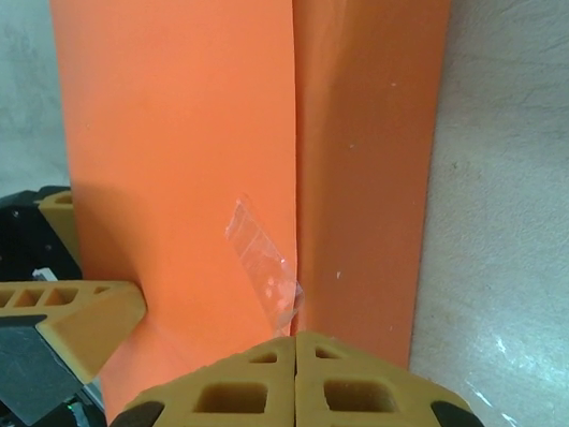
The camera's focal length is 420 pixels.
Operator: depth from camera for the spot at pixel (60, 398)
A rough figure will do. Write numbers in words.
Robot: One hundred seventy-three millimetres.
Operator: Is it the spot at pixel (420, 371) or the spot at pixel (283, 70) that's closer to the camera?
Robot: The spot at pixel (283, 70).
Operator: Which is further into the scene, the spot at pixel (539, 366) or the spot at pixel (331, 42)?
Robot: The spot at pixel (539, 366).
